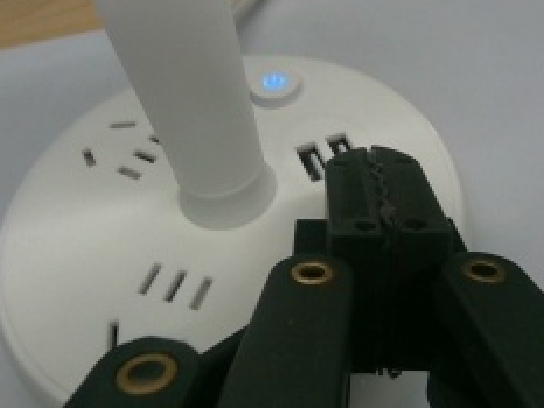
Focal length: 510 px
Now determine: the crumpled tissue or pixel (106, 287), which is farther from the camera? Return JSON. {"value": null}
